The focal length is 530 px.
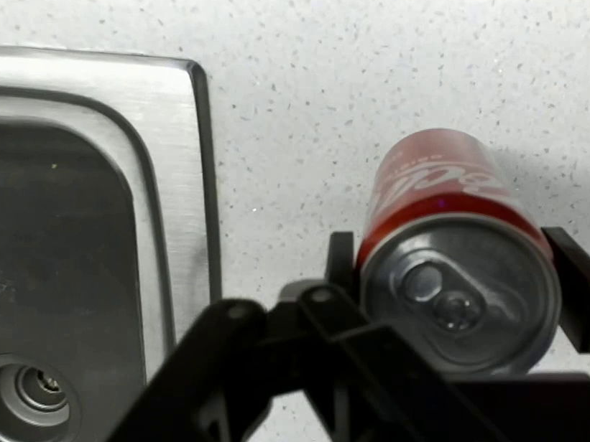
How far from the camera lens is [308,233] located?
31.8cm

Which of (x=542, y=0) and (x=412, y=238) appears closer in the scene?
(x=412, y=238)

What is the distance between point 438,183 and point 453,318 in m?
0.040

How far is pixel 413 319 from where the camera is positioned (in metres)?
0.143

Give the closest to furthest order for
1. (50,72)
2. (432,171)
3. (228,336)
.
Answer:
(228,336), (432,171), (50,72)

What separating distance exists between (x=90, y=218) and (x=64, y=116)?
129mm

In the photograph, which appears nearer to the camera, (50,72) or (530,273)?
(530,273)

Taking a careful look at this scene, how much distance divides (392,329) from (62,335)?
1.491 feet

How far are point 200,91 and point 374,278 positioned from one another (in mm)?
191

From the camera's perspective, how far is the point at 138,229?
32.1 cm

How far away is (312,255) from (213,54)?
129 millimetres

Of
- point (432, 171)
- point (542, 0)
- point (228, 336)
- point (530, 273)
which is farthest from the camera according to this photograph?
point (542, 0)

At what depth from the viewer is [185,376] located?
99 millimetres

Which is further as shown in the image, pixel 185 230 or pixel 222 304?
pixel 185 230

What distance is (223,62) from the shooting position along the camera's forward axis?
11.60 inches

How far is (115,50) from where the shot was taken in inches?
11.75

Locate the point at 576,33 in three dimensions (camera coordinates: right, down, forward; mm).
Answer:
(154, -103, 272)

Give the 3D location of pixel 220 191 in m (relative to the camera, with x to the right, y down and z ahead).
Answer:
(-0.043, -0.017, 0.316)

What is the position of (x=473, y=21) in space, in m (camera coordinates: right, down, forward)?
(0.097, -0.109, 0.276)

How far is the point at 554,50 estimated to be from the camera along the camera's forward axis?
276mm

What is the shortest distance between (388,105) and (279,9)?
79 millimetres

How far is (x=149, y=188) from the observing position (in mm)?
312

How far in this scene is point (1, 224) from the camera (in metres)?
0.448
